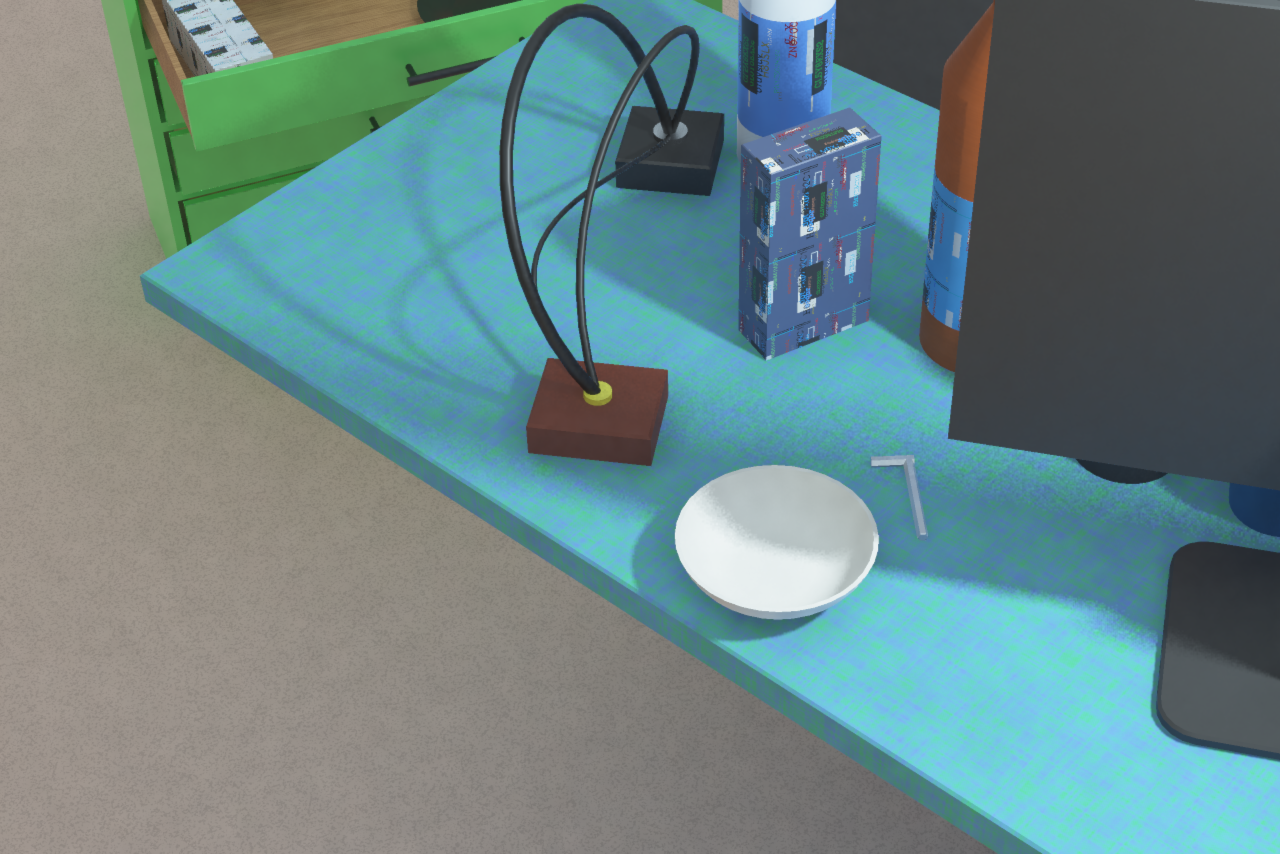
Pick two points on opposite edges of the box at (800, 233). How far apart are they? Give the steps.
Actual span ≈ 10.1 cm
Edge pixels: (740, 232), (874, 235)
Span in pixels = √((874 - 740)² + (235 - 232)²) = 134 px
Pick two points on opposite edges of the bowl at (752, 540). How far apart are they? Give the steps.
Actual span ≈ 13.3 cm
Edge pixels: (675, 534), (877, 550)
Span in pixels = √((877 - 675)² + (550 - 534)²) = 203 px
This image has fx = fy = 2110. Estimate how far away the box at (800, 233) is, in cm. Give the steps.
Depth = focal length × actual span / span in pixels = 2110 × 10.1 / 134 = 159.0 cm
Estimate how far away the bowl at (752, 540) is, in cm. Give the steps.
Depth = focal length × actual span / span in pixels = 2110 × 13.3 / 203 = 138.2 cm
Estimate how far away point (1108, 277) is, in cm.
117.2
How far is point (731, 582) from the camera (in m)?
1.39
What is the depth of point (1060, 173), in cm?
113.4
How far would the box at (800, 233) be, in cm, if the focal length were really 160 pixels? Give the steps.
Depth = focal length × actual span / span in pixels = 160 × 10.1 / 134 = 12.1 cm
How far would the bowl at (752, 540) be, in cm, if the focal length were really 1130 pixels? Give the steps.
Depth = focal length × actual span / span in pixels = 1130 × 13.3 / 203 = 74.0 cm
